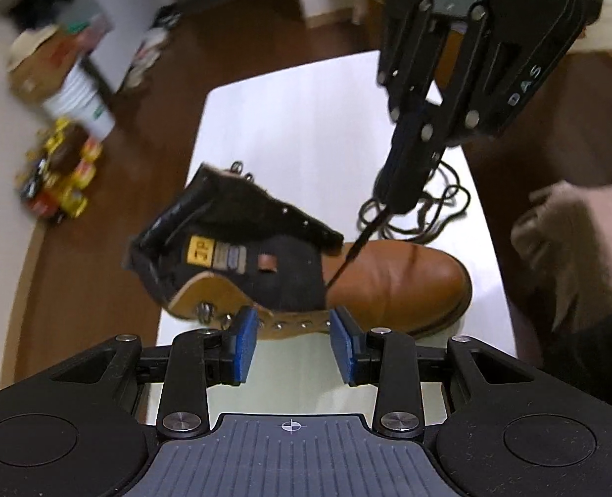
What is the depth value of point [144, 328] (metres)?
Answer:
1.228 metres.
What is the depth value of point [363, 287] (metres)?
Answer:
0.299 metres.
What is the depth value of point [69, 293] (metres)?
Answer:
1.390 metres.
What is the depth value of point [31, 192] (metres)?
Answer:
1.425 metres.
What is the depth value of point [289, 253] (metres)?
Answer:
0.301 metres.
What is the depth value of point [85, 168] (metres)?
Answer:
1.606 metres.
